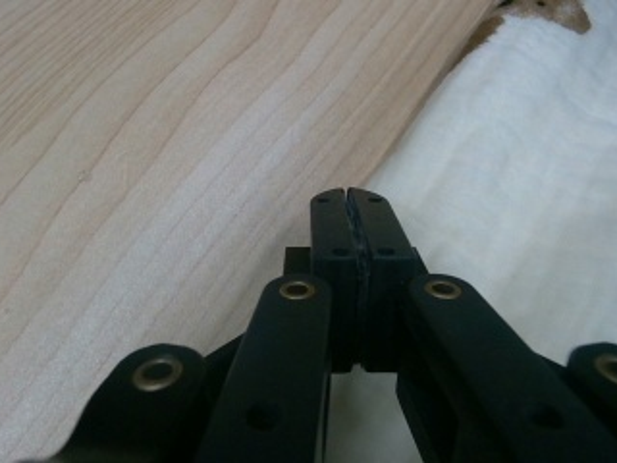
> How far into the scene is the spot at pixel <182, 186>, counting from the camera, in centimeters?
12.2 centimeters.
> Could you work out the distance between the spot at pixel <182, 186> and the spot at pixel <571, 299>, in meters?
0.110 meters.
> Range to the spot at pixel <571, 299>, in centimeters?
10.7 centimeters.
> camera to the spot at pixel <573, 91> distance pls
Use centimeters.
12.7 centimeters.
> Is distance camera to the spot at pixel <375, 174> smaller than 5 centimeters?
No.
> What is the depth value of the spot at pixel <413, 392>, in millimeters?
77 millimeters.
